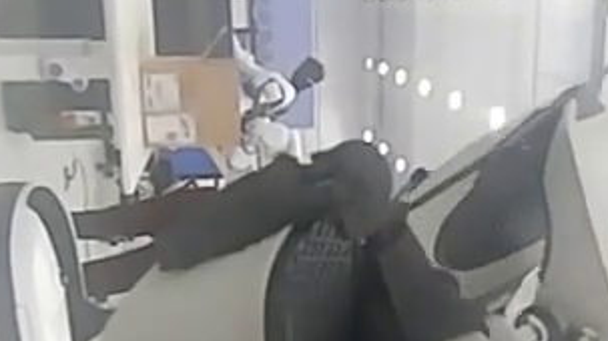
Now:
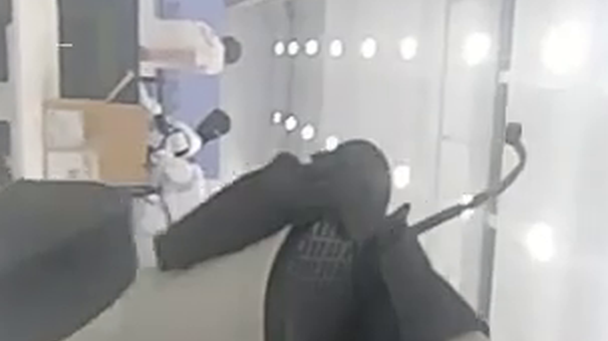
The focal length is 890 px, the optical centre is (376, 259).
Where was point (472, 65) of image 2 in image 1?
out of view
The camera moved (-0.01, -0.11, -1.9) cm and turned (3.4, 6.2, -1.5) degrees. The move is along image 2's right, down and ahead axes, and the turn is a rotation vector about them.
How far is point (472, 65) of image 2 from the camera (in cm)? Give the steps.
Match in image 1: out of view, so can't triangulate
Estimated depth ≈ 712.1 cm
